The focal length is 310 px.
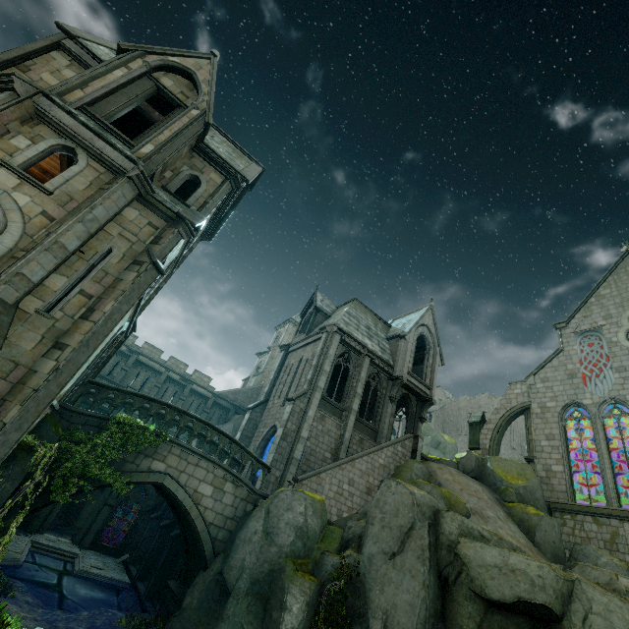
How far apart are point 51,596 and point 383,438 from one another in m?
19.9

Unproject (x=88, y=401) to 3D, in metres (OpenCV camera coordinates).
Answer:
(-18.37, 7.08, 25.61)

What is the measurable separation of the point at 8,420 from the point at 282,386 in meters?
19.0

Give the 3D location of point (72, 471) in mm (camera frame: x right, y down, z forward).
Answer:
(-8576, 5549, 11133)

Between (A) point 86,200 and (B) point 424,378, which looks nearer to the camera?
(A) point 86,200

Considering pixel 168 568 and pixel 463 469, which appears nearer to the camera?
pixel 168 568

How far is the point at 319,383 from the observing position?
70.0 feet

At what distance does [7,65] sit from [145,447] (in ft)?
52.4

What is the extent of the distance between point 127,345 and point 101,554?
57.4ft

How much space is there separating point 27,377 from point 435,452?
45.6 m

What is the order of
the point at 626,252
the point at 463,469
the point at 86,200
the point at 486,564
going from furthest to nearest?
the point at 626,252 > the point at 463,469 > the point at 86,200 > the point at 486,564

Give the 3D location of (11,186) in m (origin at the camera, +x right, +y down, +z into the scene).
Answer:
(-9.31, -3.94, 9.66)

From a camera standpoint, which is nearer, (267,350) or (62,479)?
(62,479)

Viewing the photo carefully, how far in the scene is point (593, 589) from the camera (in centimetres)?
866

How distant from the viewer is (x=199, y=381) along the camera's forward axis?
116 ft

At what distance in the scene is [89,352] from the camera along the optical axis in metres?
9.49

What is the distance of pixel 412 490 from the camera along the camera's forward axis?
12.0 m

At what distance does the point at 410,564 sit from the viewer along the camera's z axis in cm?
1028

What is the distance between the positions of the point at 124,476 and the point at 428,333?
84.5ft

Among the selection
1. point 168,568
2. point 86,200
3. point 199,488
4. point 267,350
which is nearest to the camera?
point 86,200

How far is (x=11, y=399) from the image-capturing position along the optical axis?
27.2ft

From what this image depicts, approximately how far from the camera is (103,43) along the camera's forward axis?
16.0 m

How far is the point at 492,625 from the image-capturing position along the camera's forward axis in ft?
28.8
